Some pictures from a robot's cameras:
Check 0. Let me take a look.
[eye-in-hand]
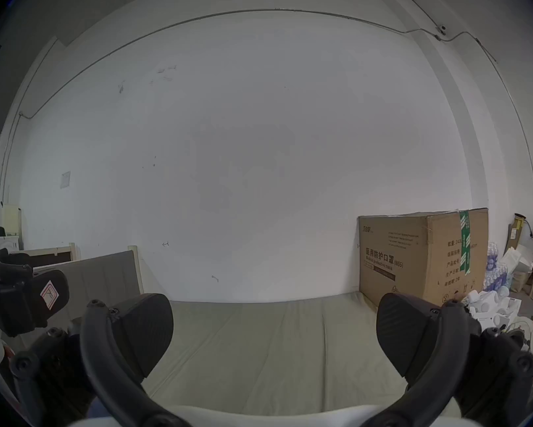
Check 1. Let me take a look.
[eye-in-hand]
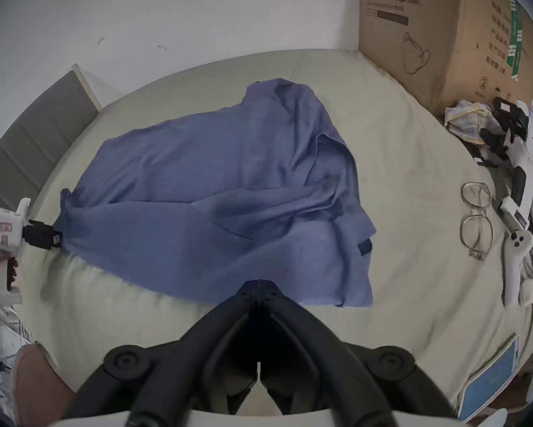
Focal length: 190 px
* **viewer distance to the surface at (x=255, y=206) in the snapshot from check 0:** 111.3 centimeters
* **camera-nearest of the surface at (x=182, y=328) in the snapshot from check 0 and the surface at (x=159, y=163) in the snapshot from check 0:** the surface at (x=182, y=328) in the snapshot from check 0
